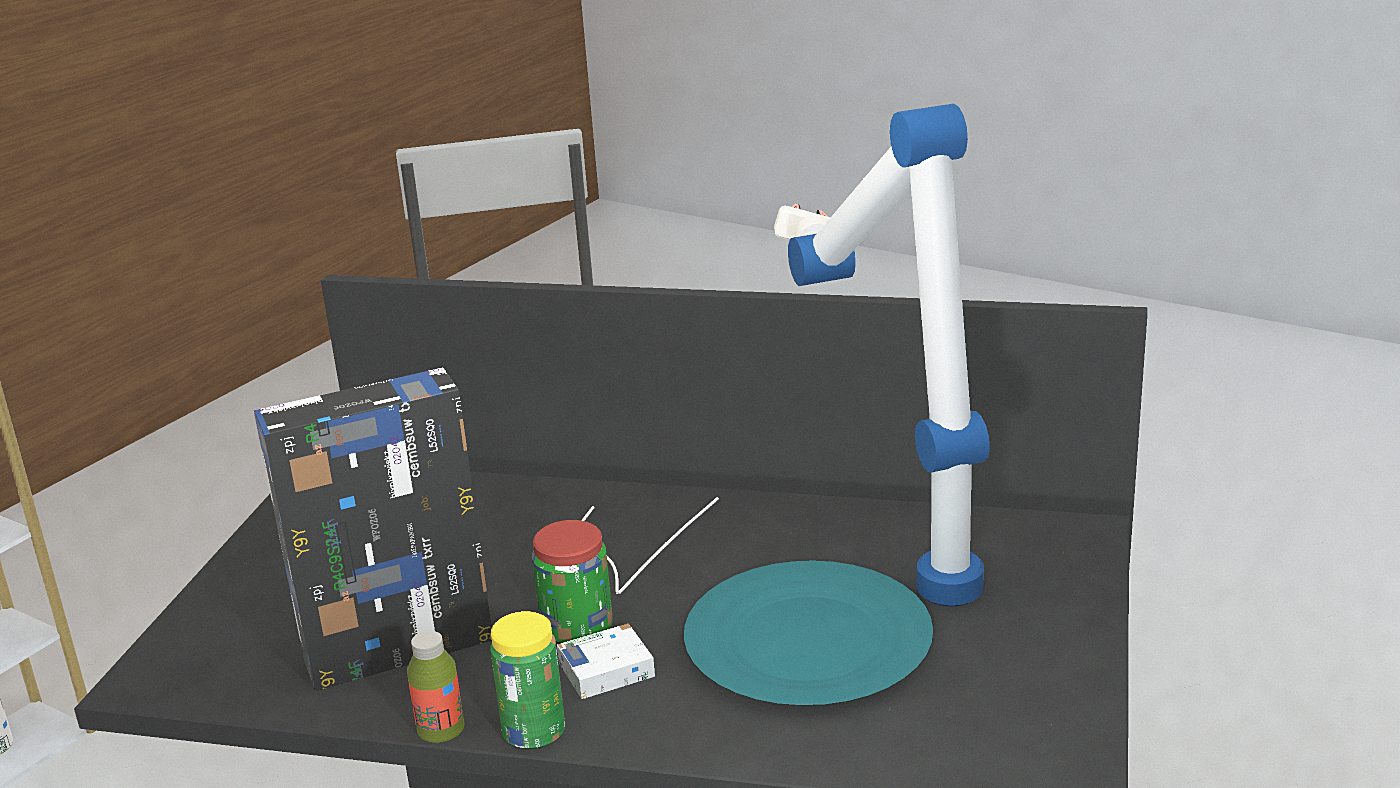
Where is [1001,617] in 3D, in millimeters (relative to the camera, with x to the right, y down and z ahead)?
(324, 240, 1754)

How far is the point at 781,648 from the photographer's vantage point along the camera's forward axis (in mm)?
1720

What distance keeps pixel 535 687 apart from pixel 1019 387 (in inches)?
31.45

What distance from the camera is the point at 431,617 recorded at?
1727 mm

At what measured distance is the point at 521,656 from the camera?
1.549m

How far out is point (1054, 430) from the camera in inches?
81.51

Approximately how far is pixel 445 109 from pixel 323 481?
3.597 metres

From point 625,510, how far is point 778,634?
332mm

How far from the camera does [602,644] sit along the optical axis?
1.708 m

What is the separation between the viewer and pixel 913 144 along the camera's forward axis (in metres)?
1.607

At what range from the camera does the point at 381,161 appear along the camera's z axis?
4869 millimetres

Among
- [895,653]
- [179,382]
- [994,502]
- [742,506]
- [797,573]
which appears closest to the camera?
[895,653]

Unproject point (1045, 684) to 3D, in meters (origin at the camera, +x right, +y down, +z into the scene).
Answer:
(0.348, 0.293, 1.646)

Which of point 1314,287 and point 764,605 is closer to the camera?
point 764,605

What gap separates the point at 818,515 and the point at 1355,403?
2639mm

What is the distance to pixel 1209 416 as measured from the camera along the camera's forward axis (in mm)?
4106

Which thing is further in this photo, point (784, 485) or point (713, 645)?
point (784, 485)

